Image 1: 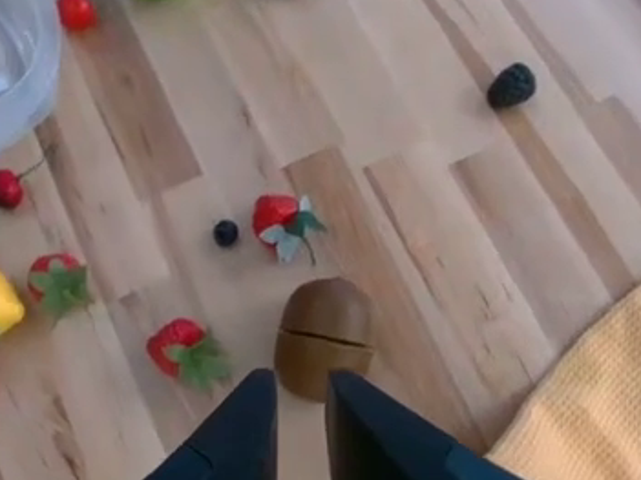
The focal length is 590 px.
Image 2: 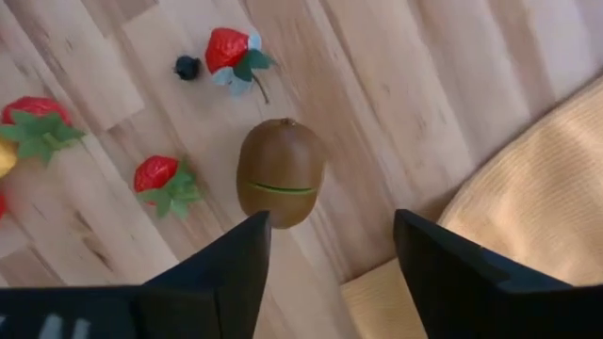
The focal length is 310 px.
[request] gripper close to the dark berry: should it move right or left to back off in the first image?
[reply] left
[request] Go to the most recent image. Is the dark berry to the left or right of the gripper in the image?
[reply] left
